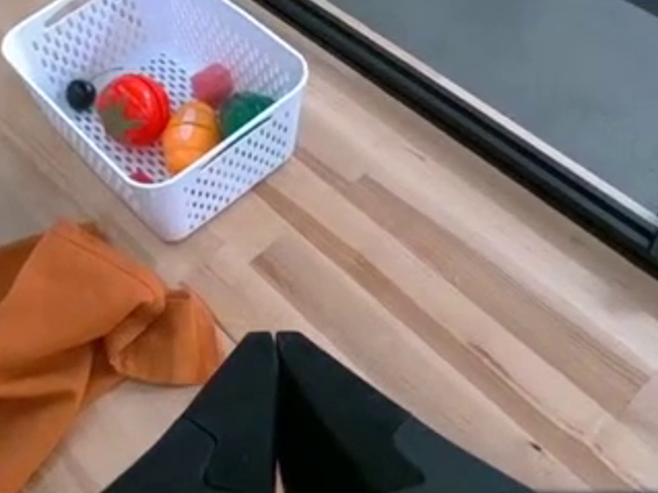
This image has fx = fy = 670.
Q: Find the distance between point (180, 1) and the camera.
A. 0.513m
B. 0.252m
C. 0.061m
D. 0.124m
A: A
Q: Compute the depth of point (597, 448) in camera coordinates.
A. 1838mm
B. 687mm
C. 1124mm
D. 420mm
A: D
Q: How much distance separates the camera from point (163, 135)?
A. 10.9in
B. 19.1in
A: B
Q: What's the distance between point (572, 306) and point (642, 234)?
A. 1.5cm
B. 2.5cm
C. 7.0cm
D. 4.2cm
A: C
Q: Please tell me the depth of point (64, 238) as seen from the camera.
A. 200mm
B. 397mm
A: B
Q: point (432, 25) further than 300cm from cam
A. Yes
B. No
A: B
